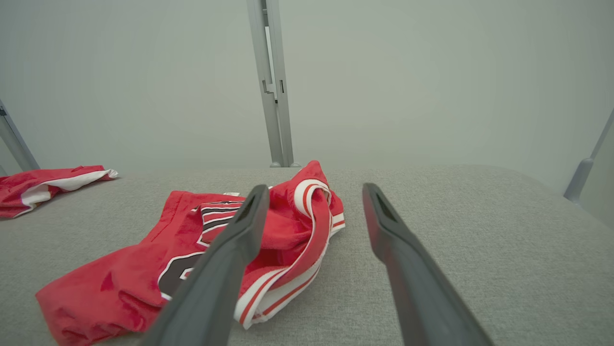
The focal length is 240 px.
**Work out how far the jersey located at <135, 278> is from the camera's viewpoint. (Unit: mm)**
201 mm

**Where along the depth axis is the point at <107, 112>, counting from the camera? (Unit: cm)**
78.1 cm

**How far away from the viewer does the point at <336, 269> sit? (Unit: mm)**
242 mm

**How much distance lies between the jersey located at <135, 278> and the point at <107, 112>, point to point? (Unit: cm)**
83.7 cm

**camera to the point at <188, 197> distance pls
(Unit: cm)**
33.7 cm

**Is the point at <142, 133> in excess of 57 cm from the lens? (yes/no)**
yes

